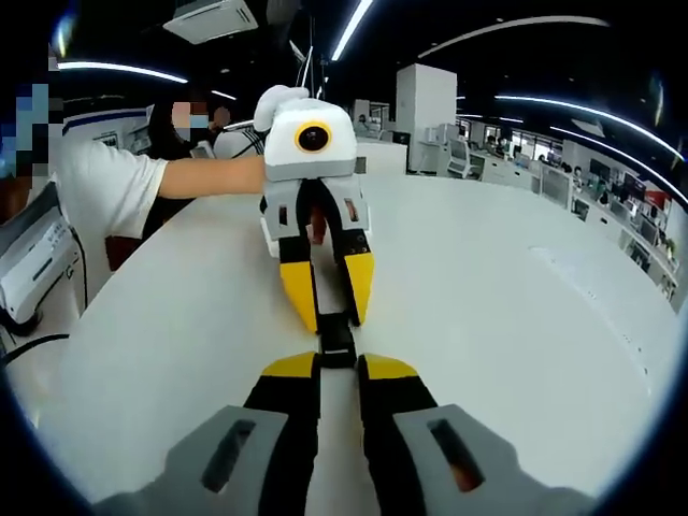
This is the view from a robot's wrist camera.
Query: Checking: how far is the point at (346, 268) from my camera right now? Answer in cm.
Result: 15.7 cm or so.
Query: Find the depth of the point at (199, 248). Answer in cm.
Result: About 24.1 cm from the camera.
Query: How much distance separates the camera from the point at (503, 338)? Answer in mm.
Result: 129 mm.
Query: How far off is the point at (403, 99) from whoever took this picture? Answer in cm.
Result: It's about 355.6 cm away.
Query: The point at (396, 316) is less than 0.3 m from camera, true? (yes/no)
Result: yes
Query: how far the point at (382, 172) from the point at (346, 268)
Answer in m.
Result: Around 1.866 m.
